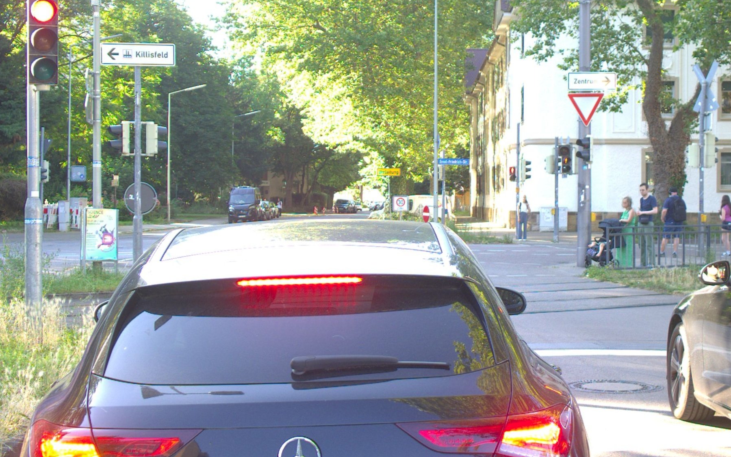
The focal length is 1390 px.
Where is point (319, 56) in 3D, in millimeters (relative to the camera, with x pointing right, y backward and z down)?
(-2488, -74829, -9177)

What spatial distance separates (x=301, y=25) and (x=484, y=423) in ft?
210

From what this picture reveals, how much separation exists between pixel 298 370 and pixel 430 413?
383 millimetres

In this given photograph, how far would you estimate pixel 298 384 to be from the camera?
3.71 meters

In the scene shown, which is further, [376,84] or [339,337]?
[376,84]

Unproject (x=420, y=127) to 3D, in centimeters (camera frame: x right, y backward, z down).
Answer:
(258, -6524, -469)

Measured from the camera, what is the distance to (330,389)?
373 centimetres

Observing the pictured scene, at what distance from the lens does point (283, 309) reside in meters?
4.13

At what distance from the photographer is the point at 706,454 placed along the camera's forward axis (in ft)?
26.8

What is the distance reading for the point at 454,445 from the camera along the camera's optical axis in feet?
11.9

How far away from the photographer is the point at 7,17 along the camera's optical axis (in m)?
62.7

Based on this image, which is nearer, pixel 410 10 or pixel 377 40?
pixel 377 40

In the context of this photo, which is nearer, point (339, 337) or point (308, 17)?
point (339, 337)

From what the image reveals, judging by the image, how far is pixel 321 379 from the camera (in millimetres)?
3743

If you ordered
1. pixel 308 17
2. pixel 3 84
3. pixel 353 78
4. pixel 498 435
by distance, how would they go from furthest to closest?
pixel 353 78
pixel 308 17
pixel 3 84
pixel 498 435

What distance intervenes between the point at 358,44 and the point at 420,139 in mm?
5059

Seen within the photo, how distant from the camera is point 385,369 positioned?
3.84m

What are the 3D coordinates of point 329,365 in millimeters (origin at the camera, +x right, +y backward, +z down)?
(-101, -3865, 378)

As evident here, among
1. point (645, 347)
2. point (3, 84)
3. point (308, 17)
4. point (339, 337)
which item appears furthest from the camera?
point (308, 17)

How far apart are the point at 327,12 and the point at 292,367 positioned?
59878 millimetres

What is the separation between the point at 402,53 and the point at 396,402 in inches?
2393

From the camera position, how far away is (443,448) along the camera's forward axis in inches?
147

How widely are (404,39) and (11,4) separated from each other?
17.7 m
